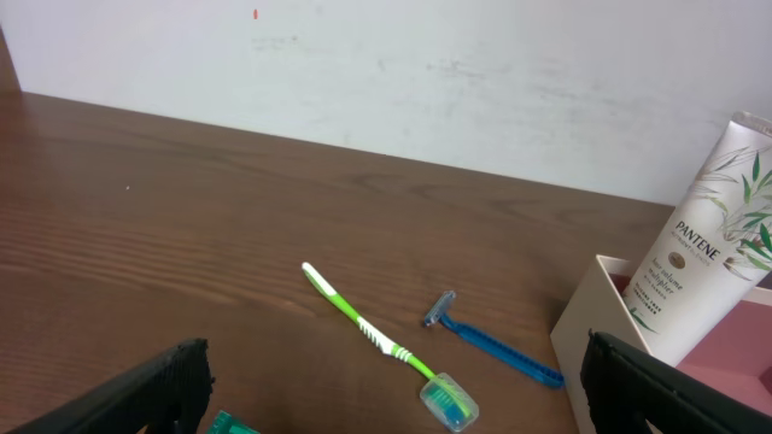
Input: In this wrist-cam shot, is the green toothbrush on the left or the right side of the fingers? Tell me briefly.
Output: Right!
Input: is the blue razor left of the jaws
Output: nope
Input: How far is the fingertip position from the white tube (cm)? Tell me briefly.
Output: 22.9cm, roughly.
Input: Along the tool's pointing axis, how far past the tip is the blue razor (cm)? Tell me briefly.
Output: It's 16.6cm.
